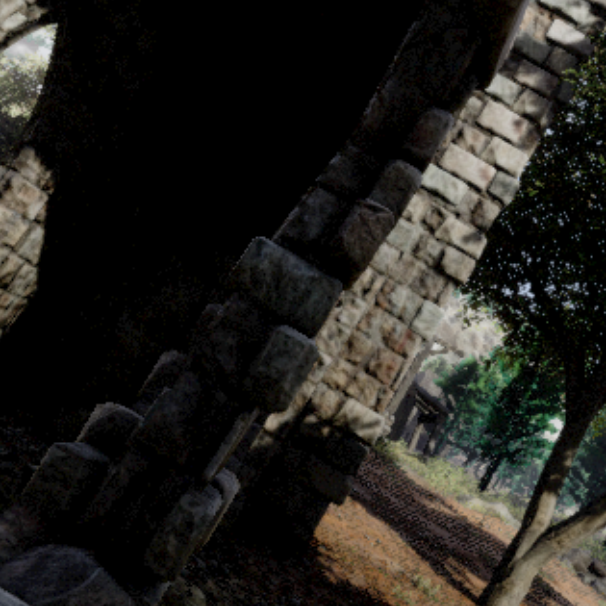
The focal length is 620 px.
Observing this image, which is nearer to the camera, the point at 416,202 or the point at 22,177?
the point at 22,177

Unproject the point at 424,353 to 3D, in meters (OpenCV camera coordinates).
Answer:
(4.57, 1.94, 23.42)

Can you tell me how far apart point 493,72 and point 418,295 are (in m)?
4.55

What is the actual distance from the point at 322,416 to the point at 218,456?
5.27m

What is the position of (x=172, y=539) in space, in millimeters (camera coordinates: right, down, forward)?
(-544, 985, 2524)

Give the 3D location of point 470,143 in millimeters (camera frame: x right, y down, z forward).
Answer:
(2324, -2209, 8681)

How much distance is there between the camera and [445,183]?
27.8 ft

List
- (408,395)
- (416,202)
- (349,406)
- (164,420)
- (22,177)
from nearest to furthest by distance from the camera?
1. (164,420)
2. (22,177)
3. (349,406)
4. (416,202)
5. (408,395)

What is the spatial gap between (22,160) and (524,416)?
27976 mm

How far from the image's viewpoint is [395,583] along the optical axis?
8329 mm

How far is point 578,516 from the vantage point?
368 inches

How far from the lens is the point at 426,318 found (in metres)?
8.14

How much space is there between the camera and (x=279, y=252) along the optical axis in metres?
3.11

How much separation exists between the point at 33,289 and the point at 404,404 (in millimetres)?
29779

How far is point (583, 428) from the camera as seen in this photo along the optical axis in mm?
9884

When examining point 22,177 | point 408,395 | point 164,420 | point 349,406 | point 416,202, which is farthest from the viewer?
point 408,395

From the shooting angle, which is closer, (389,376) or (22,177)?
(22,177)

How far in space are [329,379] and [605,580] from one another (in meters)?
15.3

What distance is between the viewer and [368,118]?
12.5 feet

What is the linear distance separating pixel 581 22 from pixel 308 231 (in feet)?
26.1

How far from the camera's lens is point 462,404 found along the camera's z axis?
4563cm

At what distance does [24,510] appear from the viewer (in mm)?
2526
